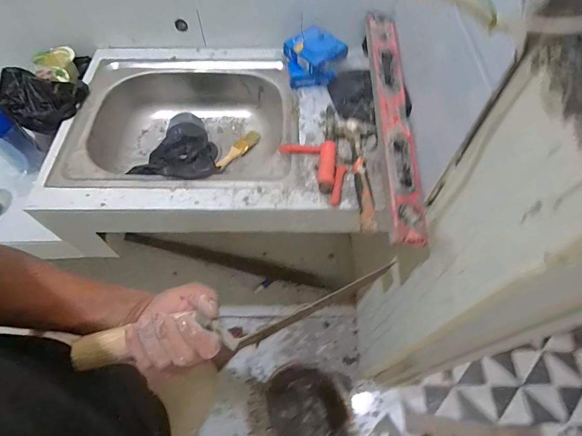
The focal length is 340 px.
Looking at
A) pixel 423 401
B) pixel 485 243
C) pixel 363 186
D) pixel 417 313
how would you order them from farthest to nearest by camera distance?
pixel 423 401
pixel 417 313
pixel 363 186
pixel 485 243

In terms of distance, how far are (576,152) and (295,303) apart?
1183 millimetres

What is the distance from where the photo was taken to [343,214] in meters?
0.661

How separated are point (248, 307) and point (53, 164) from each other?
902 mm

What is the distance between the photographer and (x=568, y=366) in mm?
1312

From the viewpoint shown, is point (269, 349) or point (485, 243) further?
point (269, 349)

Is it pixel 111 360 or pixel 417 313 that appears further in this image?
pixel 417 313

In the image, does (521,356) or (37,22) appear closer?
(37,22)

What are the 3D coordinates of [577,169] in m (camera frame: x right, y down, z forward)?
(0.263, -0.045, 0.316)

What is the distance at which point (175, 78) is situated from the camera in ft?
2.891

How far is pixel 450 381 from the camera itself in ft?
4.250

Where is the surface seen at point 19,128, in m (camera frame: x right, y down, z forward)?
(-0.627, -0.207, 0.793)

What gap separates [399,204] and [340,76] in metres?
0.348

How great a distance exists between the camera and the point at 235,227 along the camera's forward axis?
697 millimetres

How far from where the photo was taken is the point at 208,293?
36.8cm

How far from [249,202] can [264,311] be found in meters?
0.849

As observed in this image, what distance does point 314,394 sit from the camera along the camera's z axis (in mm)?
1218

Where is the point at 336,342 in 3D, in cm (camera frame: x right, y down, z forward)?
(17.7, 48.6, 133.5)

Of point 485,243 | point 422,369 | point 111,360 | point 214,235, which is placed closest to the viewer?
point 111,360

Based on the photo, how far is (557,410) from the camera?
1.273 m

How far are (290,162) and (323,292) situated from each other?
820mm

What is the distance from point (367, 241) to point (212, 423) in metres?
0.869

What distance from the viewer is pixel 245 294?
56.30 inches
